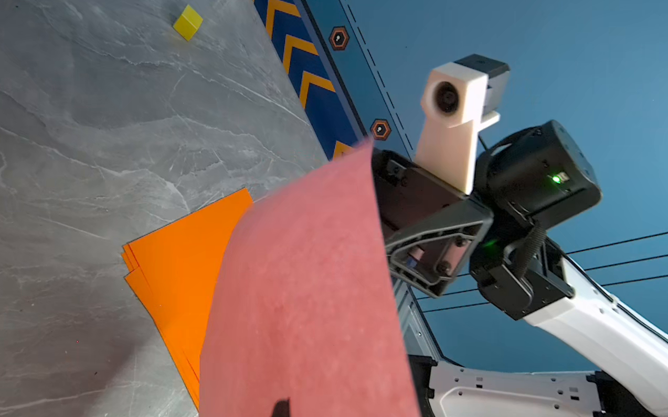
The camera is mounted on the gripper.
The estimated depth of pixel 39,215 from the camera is 32.1 cm.
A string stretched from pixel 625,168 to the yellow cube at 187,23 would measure 72.7 cm.
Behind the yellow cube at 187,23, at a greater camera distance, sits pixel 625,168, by 10.1 cm.
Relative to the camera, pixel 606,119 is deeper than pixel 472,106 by 37.7 cm.
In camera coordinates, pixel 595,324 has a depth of 35.2 cm.
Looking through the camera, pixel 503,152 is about 32.0 cm away.
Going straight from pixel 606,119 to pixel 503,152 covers 41.8 cm.
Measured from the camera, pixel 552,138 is 29.1 cm away.
